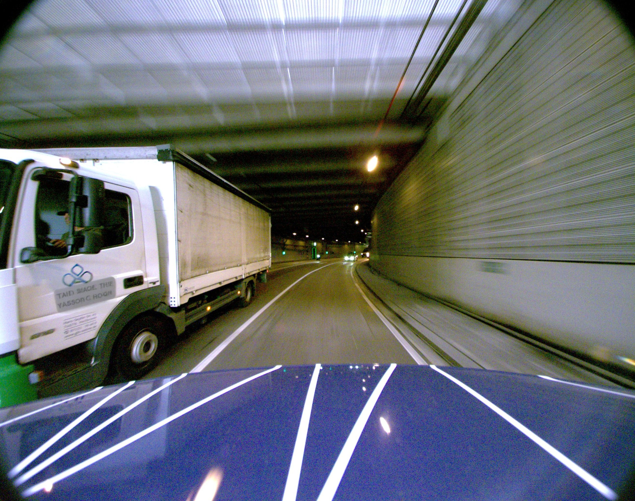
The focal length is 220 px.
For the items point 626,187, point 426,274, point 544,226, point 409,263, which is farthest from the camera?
point 409,263

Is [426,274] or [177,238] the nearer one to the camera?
[177,238]

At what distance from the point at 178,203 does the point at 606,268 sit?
5376 mm

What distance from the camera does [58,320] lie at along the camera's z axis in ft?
6.35

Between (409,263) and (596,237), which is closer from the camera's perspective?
(596,237)

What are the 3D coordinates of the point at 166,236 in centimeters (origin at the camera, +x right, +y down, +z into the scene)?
(-216, -23, 317)

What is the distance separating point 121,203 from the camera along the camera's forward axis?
2.60m

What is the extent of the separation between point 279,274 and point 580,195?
48.3 ft

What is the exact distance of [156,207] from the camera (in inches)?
126

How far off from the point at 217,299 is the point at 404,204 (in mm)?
7662

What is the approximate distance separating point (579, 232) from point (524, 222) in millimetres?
810

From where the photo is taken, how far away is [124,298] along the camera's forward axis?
2533mm

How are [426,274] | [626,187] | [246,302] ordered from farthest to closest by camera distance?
[426,274]
[246,302]
[626,187]

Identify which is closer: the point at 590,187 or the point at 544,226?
the point at 590,187

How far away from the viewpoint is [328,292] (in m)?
9.26

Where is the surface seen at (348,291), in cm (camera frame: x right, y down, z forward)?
(126, 165, 949)

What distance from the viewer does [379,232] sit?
578 inches

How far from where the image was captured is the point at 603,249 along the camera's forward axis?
8.23 ft

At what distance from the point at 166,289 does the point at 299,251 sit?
3799cm

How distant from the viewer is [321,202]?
15.4 metres

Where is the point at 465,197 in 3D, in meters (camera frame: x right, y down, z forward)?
(3.25, -1.24, 4.93)

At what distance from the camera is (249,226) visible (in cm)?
614

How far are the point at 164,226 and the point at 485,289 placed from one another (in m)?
5.71
